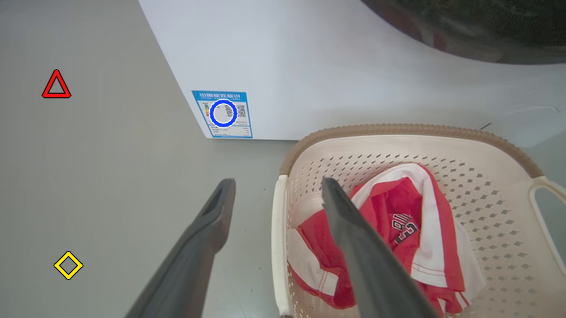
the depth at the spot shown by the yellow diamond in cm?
28.6cm.
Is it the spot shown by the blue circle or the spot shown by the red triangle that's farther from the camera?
The spot shown by the red triangle.
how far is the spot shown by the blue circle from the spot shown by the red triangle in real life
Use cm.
45.0cm.
